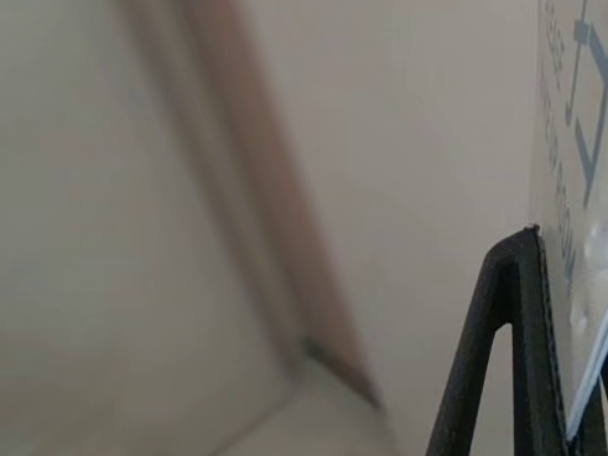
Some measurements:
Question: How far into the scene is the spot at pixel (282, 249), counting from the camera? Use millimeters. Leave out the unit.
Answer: 1126

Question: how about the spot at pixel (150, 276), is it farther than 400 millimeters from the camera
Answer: yes

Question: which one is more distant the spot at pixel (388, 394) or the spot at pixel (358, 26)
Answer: spot at pixel (388, 394)

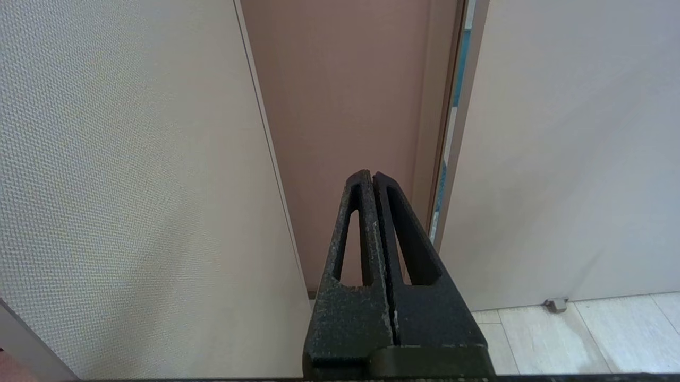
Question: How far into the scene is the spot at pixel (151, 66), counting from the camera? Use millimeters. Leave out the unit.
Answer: 216

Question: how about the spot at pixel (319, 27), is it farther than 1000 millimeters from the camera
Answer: no

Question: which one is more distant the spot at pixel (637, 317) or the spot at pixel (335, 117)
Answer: spot at pixel (637, 317)

